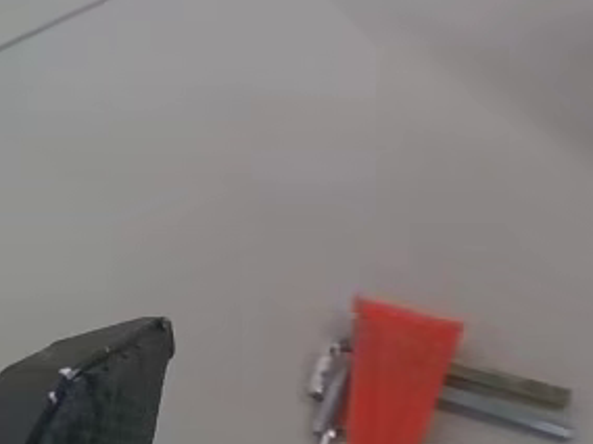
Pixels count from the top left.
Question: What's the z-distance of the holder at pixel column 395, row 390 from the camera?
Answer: 202 mm from the camera.

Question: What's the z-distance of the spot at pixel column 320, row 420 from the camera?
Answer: 200 mm from the camera.

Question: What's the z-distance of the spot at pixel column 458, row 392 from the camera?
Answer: 208 mm from the camera.

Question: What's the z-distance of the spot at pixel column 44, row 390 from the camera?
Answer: 74 mm from the camera.

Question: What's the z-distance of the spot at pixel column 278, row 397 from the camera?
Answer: 205 mm from the camera.

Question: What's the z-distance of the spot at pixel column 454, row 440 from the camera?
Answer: 198 mm from the camera.

